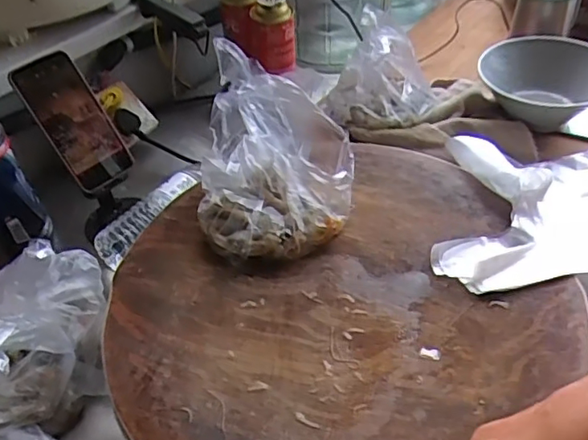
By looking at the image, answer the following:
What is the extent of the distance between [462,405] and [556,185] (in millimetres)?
369

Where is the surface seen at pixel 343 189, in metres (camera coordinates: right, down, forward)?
(0.053, -0.033, 0.591)

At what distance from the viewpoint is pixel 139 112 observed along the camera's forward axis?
806mm

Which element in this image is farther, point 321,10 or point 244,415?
point 321,10

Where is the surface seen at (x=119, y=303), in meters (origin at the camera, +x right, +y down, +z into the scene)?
(-0.174, 0.084, 0.553)

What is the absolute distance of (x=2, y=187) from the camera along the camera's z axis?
65.1 centimetres

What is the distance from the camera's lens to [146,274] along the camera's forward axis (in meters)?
0.585

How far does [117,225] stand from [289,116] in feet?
0.804

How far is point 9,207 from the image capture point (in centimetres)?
67.0

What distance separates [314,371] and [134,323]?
0.180m

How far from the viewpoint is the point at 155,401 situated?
48.3 cm

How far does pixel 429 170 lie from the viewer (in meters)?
0.680

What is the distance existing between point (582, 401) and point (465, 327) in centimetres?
20.6

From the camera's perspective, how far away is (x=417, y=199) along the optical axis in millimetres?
653

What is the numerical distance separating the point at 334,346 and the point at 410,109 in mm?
395

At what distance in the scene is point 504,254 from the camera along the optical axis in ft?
1.862

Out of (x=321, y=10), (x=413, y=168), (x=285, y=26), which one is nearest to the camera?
(x=413, y=168)

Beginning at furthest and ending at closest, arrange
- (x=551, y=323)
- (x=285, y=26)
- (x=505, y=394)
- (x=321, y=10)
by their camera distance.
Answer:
1. (x=321, y=10)
2. (x=285, y=26)
3. (x=551, y=323)
4. (x=505, y=394)

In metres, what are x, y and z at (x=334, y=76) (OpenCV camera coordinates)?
(0.070, -0.246, 0.955)

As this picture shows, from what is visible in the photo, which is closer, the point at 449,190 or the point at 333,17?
the point at 449,190

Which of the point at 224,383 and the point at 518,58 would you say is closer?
the point at 224,383

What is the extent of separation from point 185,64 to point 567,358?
0.686 meters

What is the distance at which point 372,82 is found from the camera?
769 mm
